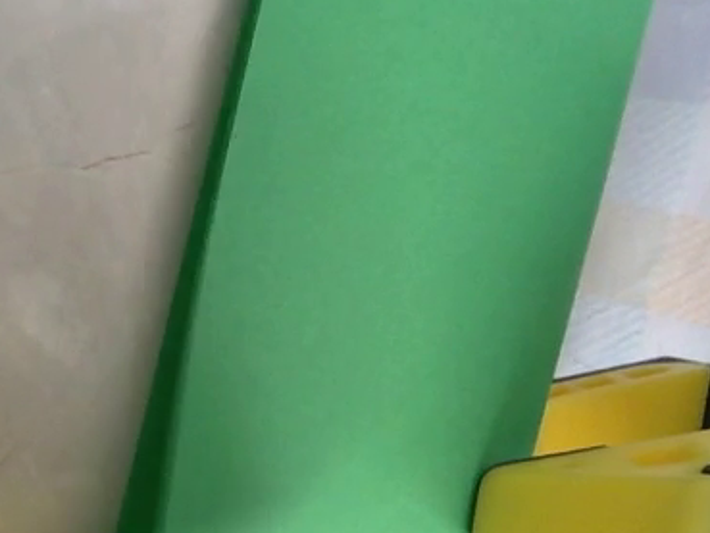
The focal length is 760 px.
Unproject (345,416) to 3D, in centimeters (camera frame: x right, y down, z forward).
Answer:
(-0.2, 2.3, 11.4)

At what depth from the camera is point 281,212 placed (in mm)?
98

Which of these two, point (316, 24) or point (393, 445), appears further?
point (393, 445)

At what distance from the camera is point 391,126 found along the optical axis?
111 mm

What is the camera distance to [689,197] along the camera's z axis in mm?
340

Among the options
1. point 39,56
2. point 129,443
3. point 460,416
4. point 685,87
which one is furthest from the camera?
point 685,87

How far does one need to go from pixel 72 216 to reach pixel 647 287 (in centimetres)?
27.9

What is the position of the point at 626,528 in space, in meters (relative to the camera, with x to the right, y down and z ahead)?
(0.040, 0.039, 0.118)

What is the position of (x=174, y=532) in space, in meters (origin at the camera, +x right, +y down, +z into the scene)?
(-0.023, 0.034, 0.093)

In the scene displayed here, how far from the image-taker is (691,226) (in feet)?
1.174

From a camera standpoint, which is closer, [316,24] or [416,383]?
[316,24]

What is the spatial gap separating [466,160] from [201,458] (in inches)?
2.46

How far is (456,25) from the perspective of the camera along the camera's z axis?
4.59 inches

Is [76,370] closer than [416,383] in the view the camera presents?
Yes

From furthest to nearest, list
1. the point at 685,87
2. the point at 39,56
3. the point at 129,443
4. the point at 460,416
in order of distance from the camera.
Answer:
the point at 685,87 > the point at 460,416 > the point at 129,443 > the point at 39,56

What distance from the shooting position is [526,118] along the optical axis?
13.2 cm

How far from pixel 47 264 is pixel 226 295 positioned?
25mm

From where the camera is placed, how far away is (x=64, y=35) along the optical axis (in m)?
0.070

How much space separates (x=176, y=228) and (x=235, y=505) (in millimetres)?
39

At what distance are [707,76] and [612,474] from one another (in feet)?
0.755

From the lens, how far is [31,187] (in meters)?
0.071

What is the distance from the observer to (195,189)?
0.091 m

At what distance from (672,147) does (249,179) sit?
0.768 feet
